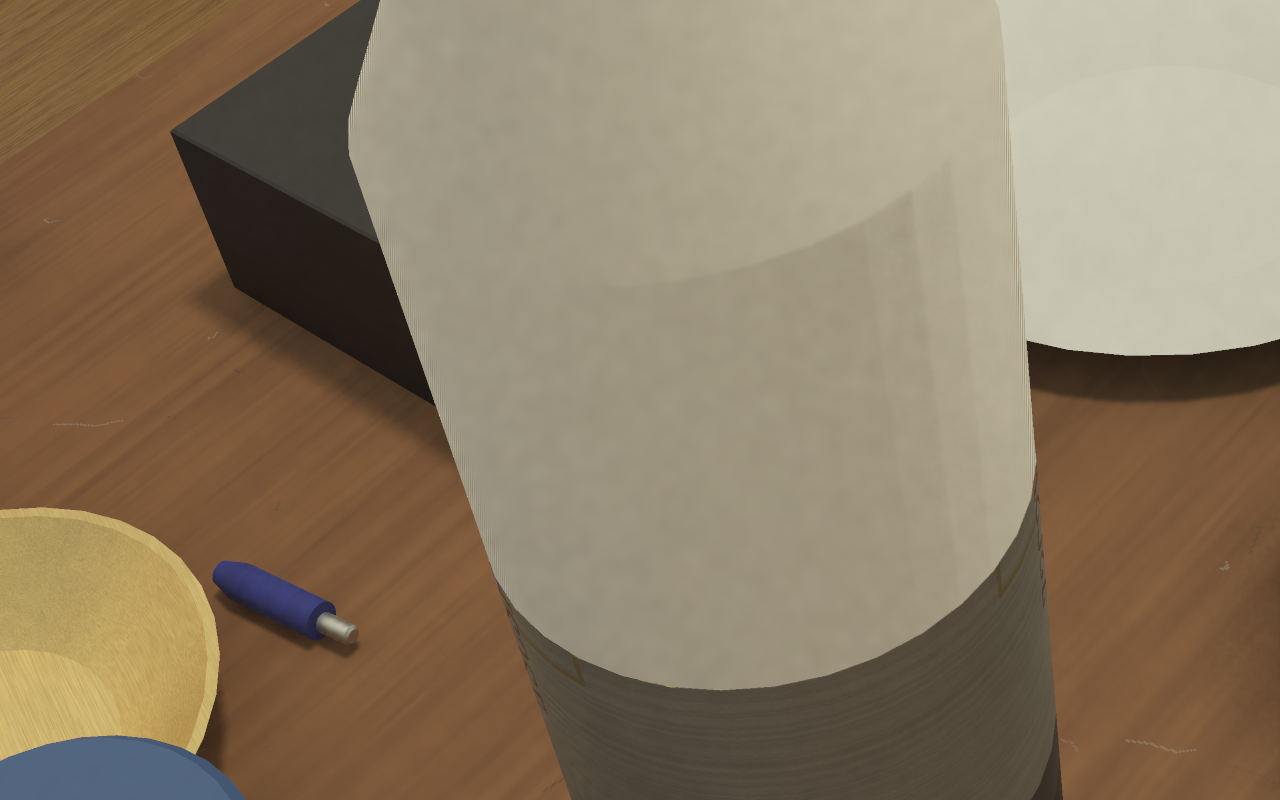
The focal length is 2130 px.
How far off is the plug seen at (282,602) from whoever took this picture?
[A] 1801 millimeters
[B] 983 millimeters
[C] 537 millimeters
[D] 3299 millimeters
[C] 537 millimeters
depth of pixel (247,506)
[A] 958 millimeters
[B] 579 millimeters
[B] 579 millimeters
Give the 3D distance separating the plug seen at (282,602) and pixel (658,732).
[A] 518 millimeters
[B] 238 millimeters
[B] 238 millimeters
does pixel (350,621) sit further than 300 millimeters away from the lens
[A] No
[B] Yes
[B] Yes
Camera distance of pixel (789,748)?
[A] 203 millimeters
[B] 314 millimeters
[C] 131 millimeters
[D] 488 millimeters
[B] 314 millimeters
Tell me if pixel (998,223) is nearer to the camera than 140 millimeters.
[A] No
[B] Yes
[A] No
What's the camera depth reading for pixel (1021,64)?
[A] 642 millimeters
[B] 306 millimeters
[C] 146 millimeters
[A] 642 millimeters
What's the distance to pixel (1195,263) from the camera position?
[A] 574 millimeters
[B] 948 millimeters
[A] 574 millimeters
